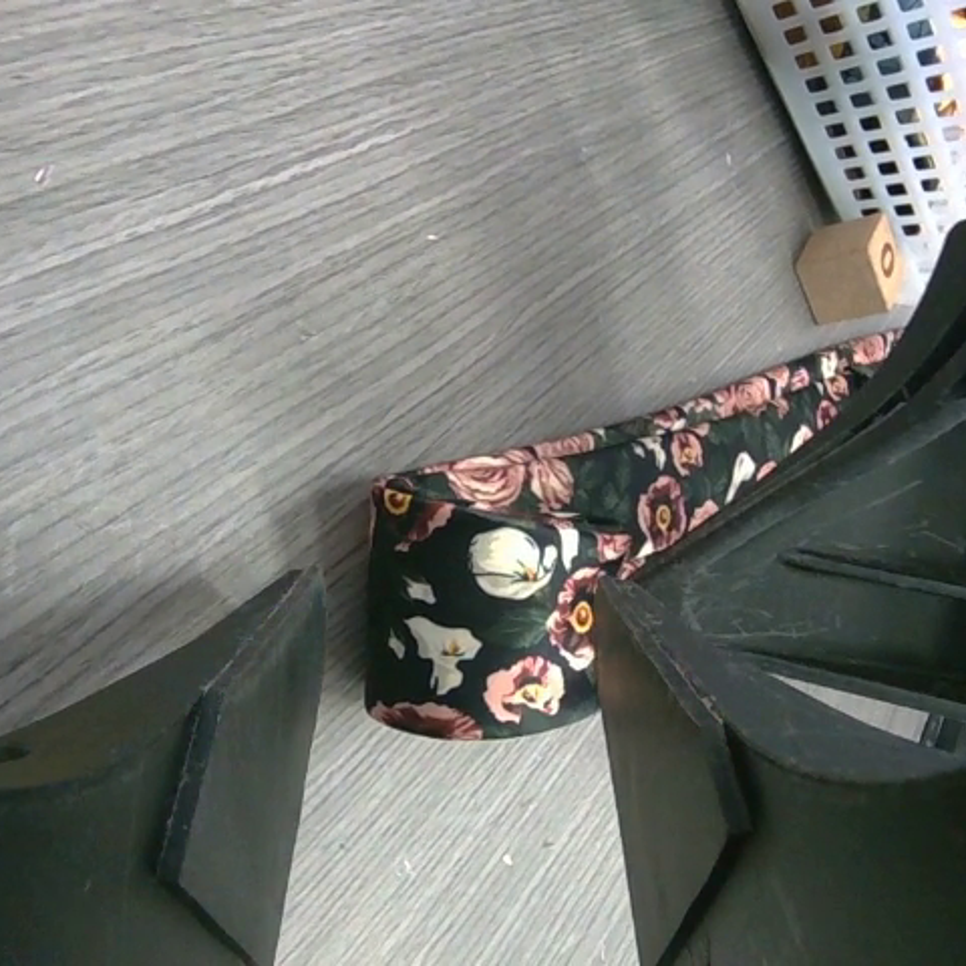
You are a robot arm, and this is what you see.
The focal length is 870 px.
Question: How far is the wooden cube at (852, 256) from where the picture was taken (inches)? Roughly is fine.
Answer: About 13 inches

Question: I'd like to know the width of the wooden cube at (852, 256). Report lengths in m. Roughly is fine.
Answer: About 0.04 metres

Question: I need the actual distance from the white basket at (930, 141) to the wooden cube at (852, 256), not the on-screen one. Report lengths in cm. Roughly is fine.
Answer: About 5 centimetres

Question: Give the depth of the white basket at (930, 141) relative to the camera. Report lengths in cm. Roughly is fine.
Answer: About 31 centimetres

